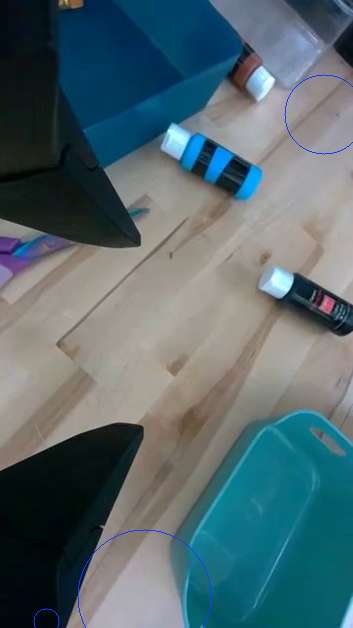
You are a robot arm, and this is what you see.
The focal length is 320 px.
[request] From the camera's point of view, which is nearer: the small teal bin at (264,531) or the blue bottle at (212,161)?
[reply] The small teal bin, I think.
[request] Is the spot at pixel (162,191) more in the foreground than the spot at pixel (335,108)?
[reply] Yes
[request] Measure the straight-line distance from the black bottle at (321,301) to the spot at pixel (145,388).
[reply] About 177 mm apart.
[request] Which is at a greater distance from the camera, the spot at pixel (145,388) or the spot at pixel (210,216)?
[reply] Probably the spot at pixel (210,216).
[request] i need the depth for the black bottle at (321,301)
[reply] That's 295 mm.
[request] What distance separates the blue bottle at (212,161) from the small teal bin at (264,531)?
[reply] That's roughly 322 mm.
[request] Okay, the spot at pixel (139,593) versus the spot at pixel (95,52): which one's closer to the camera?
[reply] The spot at pixel (139,593) is in front.
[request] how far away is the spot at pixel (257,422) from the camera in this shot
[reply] 263 mm or so.
